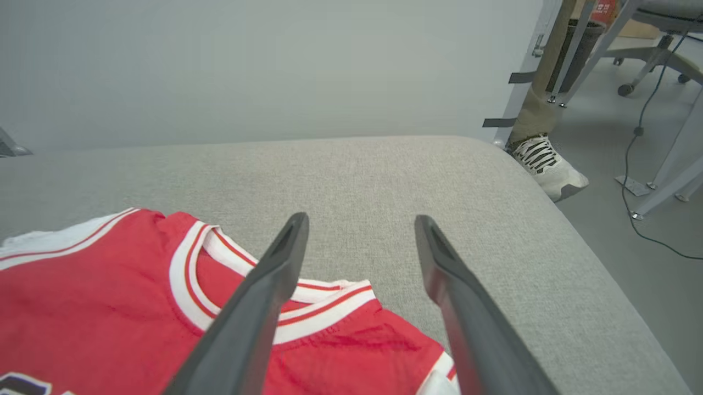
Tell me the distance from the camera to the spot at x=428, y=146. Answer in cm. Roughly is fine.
about 38 centimetres

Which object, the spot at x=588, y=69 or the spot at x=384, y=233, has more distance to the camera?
the spot at x=588, y=69

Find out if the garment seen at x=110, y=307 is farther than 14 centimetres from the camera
yep

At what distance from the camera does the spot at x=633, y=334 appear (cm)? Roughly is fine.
about 18 centimetres

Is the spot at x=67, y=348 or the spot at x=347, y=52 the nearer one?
the spot at x=67, y=348

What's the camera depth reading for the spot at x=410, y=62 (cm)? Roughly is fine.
about 48 centimetres

